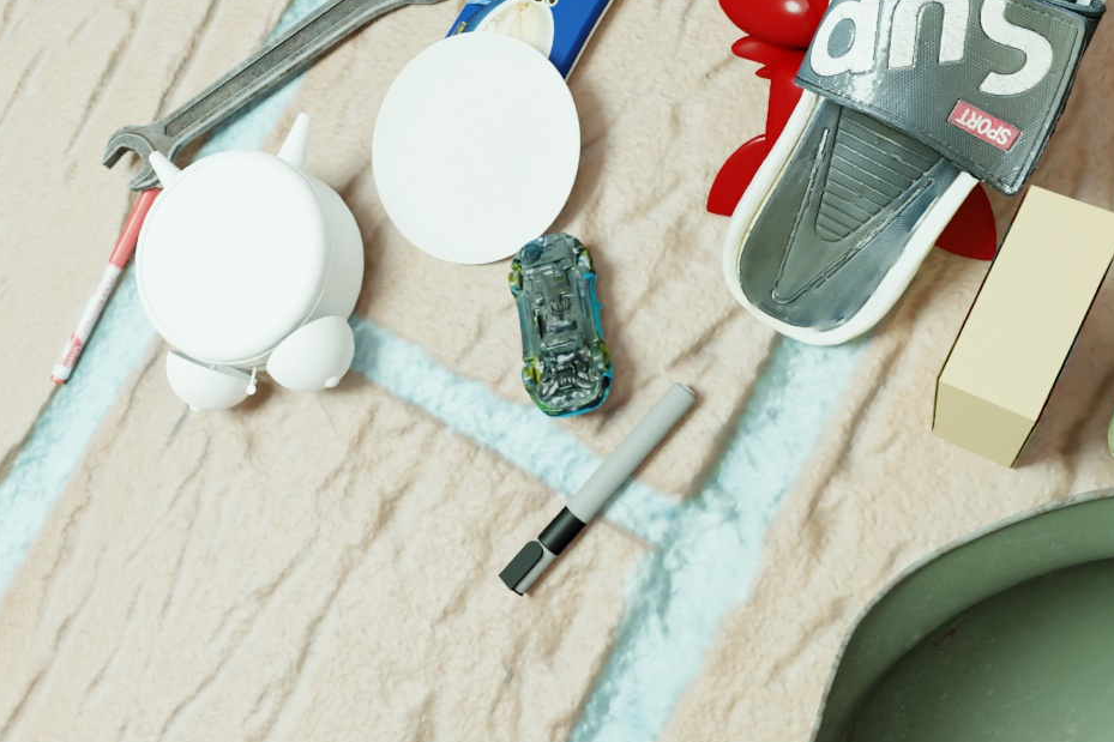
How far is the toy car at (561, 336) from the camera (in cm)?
60.2
